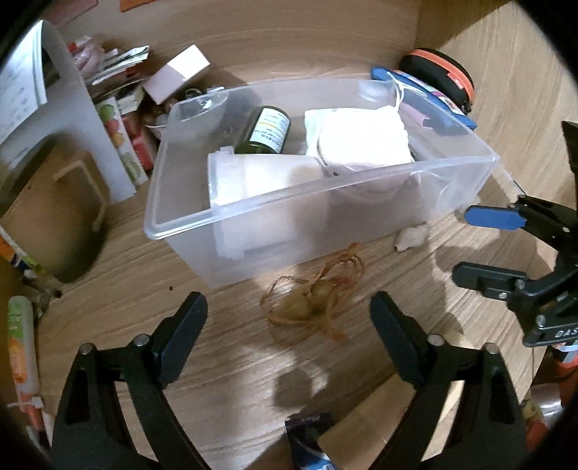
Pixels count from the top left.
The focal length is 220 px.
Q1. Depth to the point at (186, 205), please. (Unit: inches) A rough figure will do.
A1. 5 in

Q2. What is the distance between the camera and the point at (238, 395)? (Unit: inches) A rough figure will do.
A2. 4 in

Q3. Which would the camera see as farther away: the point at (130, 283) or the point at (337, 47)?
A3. The point at (337, 47)

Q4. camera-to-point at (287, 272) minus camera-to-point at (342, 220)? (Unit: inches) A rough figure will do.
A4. 1 in

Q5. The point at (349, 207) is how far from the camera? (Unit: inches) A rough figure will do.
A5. 4 in

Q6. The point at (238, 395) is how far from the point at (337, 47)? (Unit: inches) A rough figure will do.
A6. 18 in

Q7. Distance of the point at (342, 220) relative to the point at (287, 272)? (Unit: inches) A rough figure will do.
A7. 2 in

